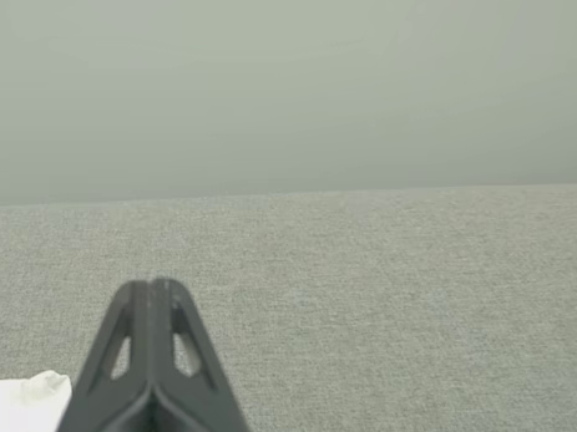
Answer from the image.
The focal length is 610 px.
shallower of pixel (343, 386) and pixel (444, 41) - pixel (343, 386)
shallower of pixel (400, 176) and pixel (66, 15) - pixel (66, 15)
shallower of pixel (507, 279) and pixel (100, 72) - pixel (507, 279)
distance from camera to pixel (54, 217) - 43.3 cm
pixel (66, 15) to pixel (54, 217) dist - 25.4 cm
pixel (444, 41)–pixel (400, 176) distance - 14.7 cm
